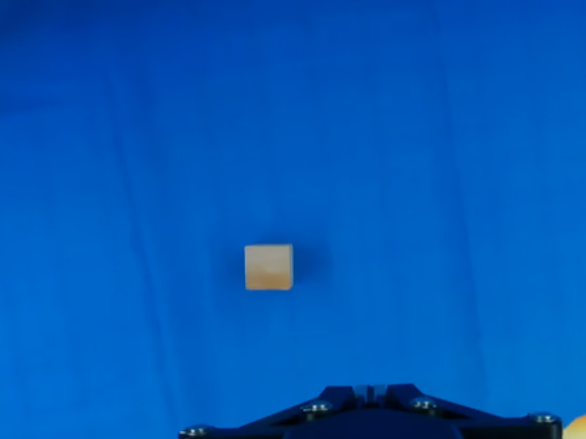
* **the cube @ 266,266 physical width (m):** 0.033
